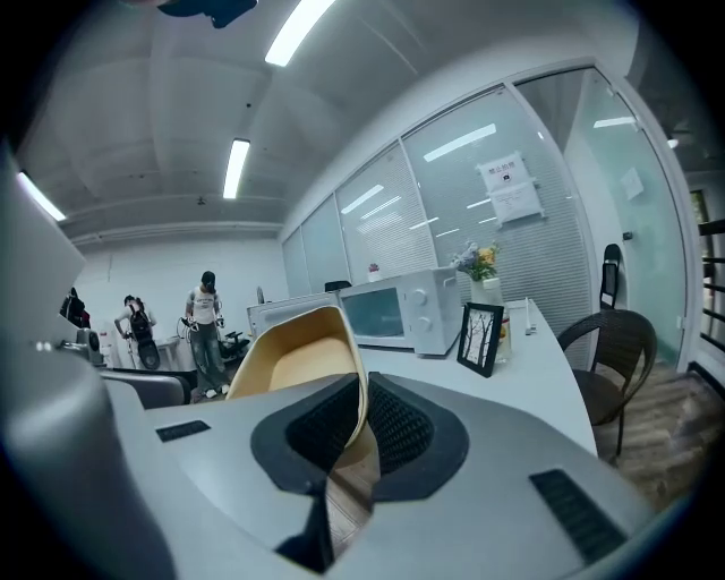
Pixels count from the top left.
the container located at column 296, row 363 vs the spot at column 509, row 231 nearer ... The container located at column 296, row 363.
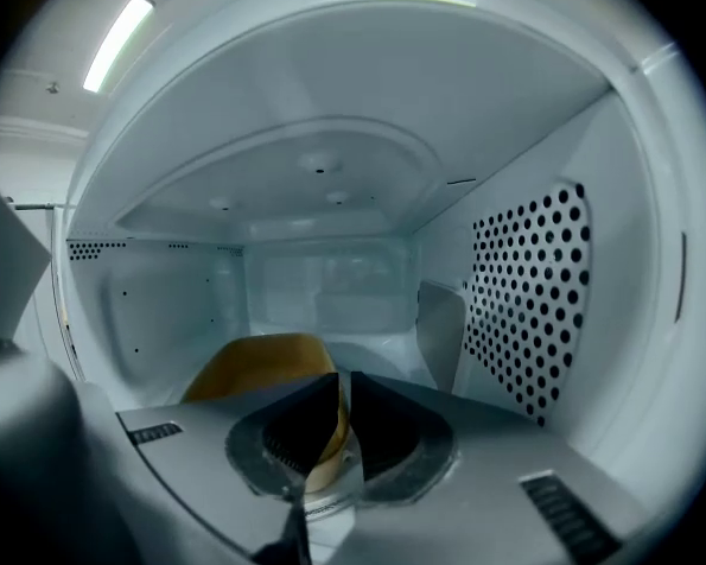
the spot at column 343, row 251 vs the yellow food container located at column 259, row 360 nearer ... The yellow food container located at column 259, row 360.
